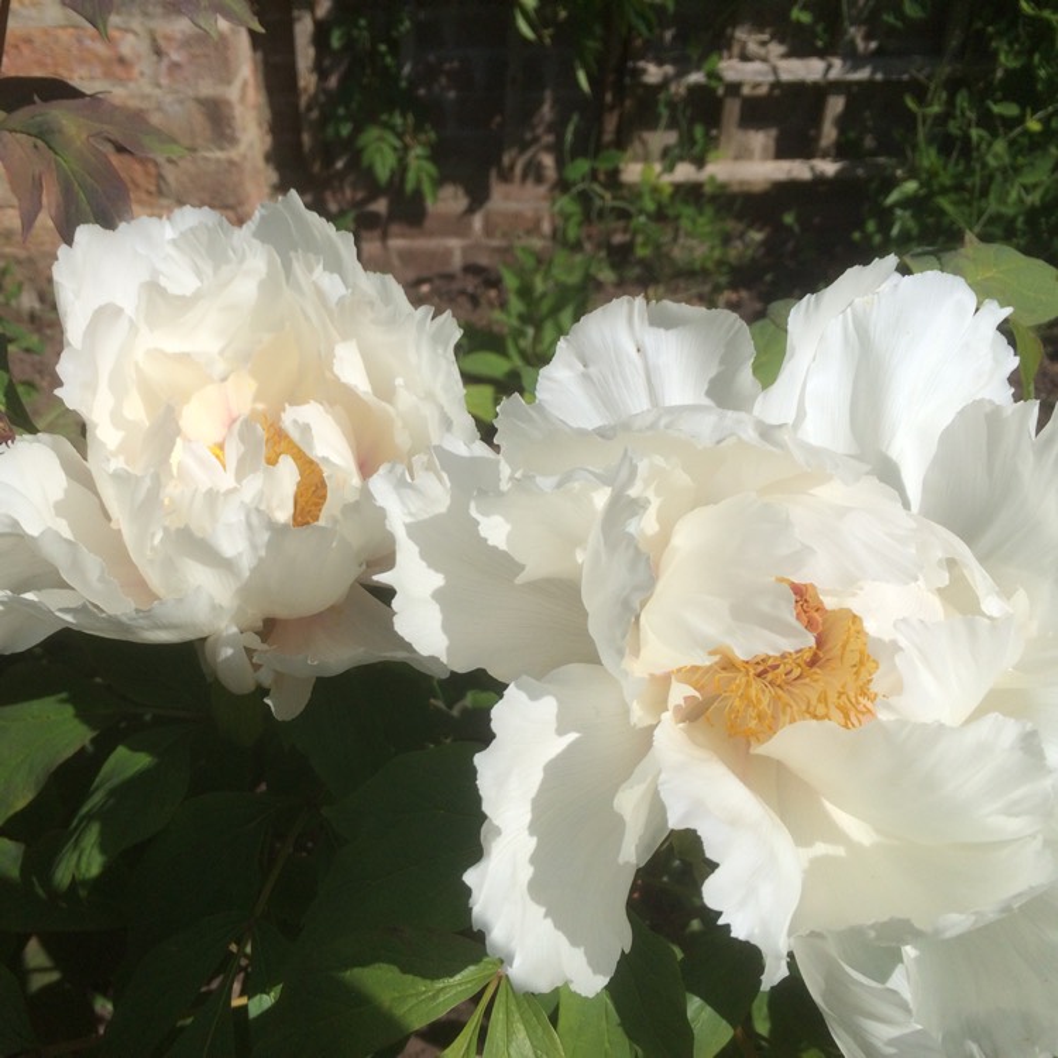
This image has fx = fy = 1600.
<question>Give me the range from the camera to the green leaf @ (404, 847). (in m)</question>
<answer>The image puts the green leaf @ (404, 847) at a depth of 0.443 meters.</answer>
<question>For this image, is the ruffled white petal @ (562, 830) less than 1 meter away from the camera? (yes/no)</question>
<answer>yes</answer>
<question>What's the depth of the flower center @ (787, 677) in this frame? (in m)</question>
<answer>The flower center @ (787, 677) is at a depth of 0.432 meters.</answer>
